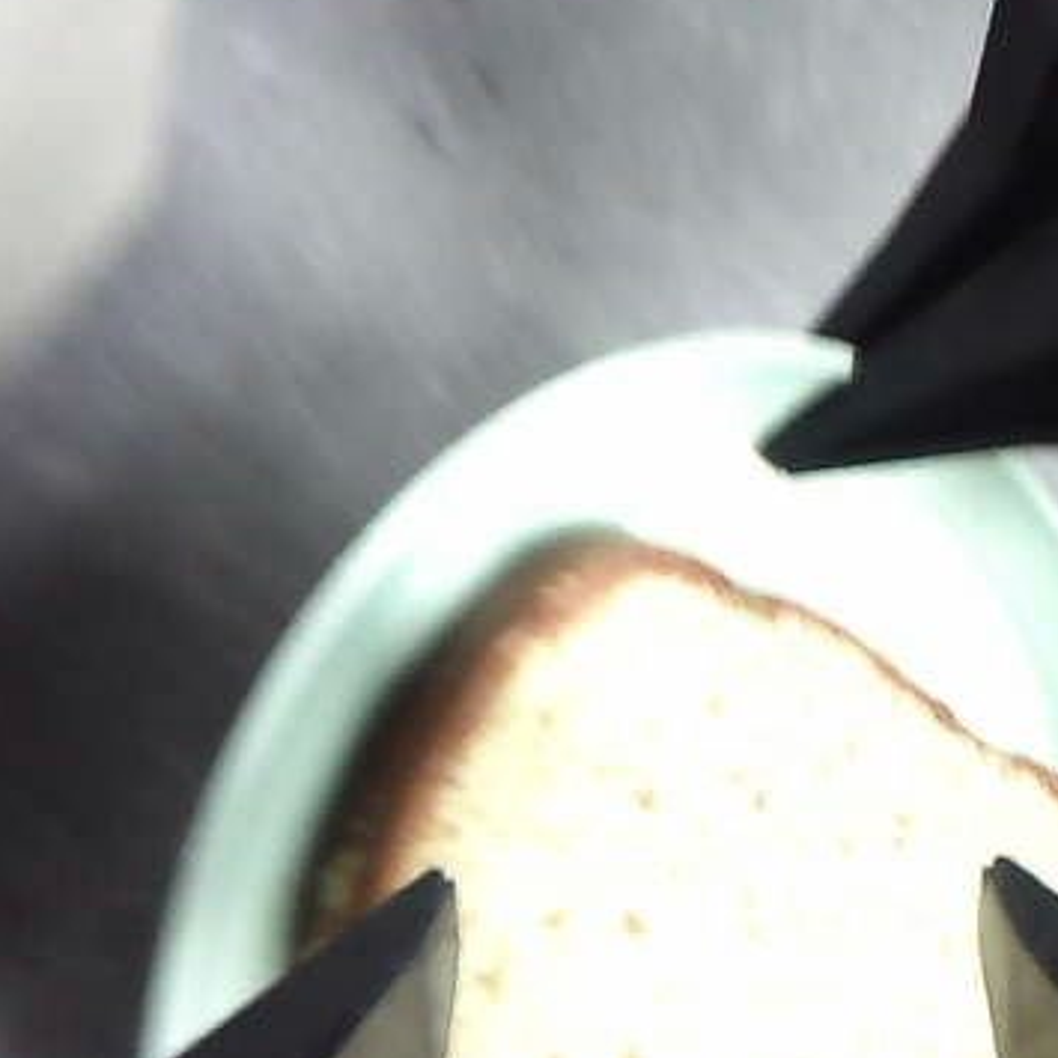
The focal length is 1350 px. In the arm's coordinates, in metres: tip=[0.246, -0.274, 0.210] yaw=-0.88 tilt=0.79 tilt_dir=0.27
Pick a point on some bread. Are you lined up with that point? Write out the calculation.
Bread: pixel (728, 961)
Where the gripper would land, going straight down: (565, 952)
Gap right in the picture ~ 0.024 m
Gap up in the picture ~ -0.001 m
Picture right, in the arm's axes = (cos(yaw), sin(yaw)) = (cos(-0.88), sin(-0.88)) = (0.637, -0.771)
Picture up, in the arm's axes = (-sin(yaw), cos(yaw)) = (0.771, 0.637)
Move = gap right * picture right + gap up * picture up = 0.024 * (0.637, -0.771) + (-0.001) * (0.771, 0.637) = (0.015, -0.019) m
Target = tip + move = (0.246, -0.274) + (0.015, -0.019) = (0.261, -0.293) m
Length of the move = sqrt(0.015**2 + (-0.019)**2) = 0.024 m
Lined up (within 0.02 m)? 0.024 >= 0.02, so no
